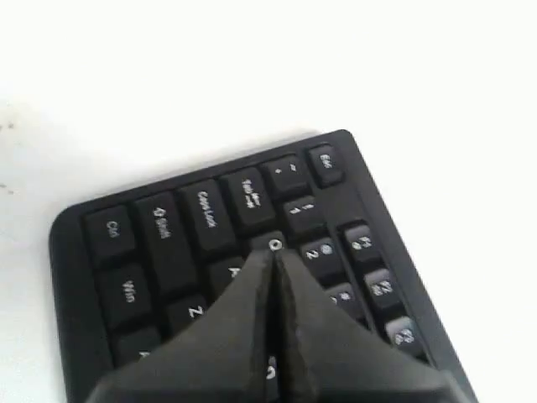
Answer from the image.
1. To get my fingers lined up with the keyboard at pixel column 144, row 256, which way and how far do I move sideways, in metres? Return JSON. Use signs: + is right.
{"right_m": -0.049}
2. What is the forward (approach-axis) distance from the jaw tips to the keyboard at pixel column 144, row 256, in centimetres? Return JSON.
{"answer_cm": 4.2}
